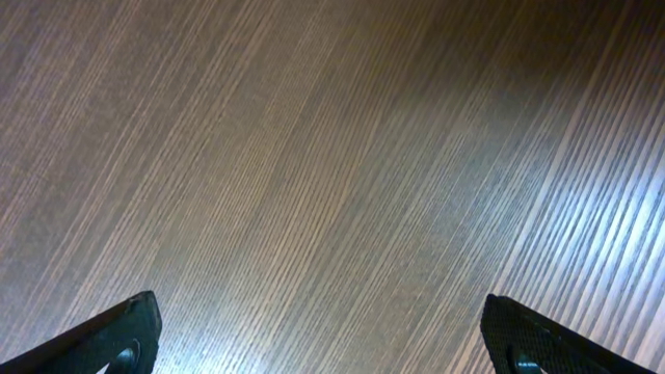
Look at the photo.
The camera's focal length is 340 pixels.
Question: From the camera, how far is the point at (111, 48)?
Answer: 9.5 inches

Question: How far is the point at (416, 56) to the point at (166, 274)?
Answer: 9.2 inches

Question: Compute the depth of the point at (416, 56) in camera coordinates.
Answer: 9.5 inches

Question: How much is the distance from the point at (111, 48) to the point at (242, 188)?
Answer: 5.5 inches

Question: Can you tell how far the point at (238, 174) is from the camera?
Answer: 9.3 inches

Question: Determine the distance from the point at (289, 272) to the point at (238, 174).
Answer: 3.0 inches

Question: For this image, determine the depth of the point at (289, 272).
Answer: 9.2 inches

